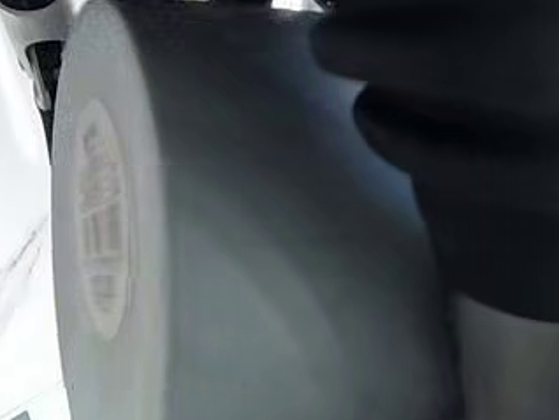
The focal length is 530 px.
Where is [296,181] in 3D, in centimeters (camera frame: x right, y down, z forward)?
(0.3, -0.4, 8.2)

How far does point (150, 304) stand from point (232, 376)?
0.016 m

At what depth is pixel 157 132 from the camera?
75 mm

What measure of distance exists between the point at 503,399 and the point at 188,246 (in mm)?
50

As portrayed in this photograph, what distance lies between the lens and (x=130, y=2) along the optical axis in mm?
85

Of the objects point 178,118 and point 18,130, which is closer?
point 178,118

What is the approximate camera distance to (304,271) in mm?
82

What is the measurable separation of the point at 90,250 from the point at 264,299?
0.131 feet

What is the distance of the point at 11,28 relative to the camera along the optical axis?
0.414 ft

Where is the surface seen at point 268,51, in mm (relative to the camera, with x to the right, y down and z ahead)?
(-2, -26, 85)

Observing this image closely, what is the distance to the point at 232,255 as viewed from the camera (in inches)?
3.07

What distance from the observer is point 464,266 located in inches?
2.86

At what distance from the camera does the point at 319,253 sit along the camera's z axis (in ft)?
0.272

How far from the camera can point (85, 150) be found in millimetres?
101

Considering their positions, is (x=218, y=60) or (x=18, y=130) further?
(x=18, y=130)

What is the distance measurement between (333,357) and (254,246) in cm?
2.2

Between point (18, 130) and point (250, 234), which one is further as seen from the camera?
point (18, 130)
